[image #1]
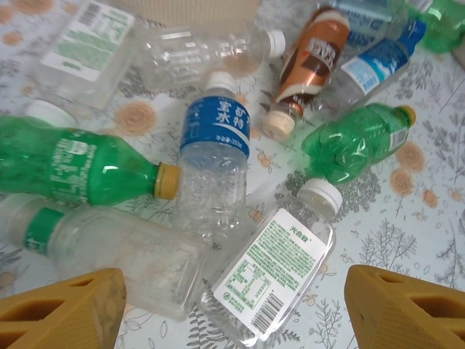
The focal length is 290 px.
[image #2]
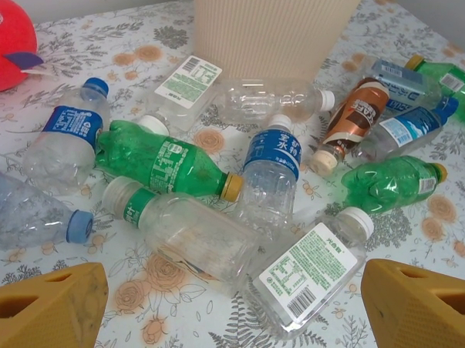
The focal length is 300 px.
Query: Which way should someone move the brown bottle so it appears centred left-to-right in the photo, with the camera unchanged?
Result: left
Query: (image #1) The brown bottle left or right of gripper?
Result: right
